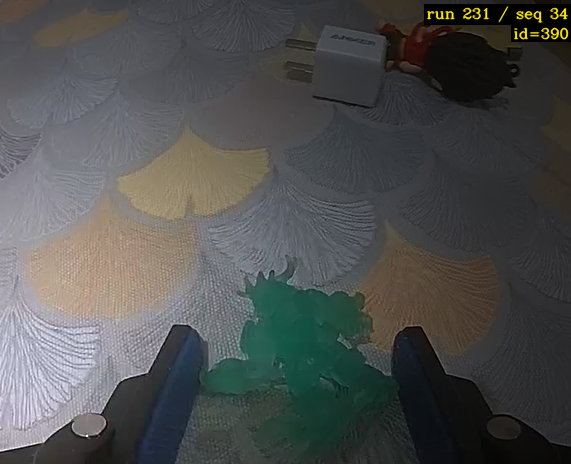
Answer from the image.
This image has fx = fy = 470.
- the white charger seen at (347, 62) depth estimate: 7.2 inches
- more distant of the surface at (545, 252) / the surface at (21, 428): The surface at (545, 252)
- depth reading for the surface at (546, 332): 5.3 inches
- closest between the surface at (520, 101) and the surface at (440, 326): The surface at (440, 326)
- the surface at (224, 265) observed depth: 5.8 inches
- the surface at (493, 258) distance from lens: 6.0 inches
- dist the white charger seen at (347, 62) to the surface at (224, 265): 3.9 inches
